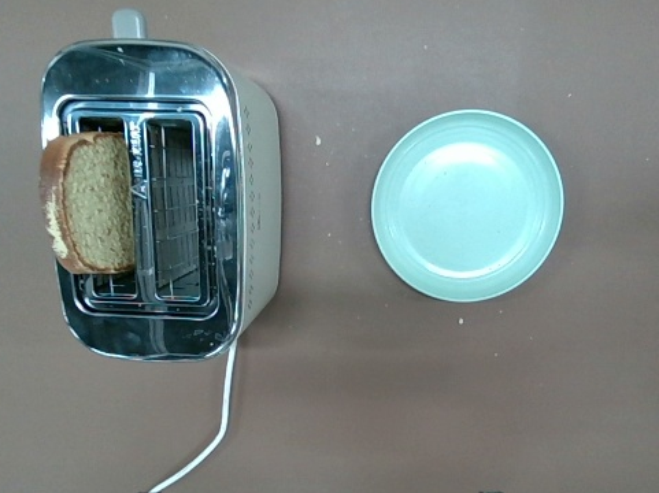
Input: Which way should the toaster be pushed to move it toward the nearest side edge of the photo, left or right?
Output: left
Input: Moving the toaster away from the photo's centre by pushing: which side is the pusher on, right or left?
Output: right
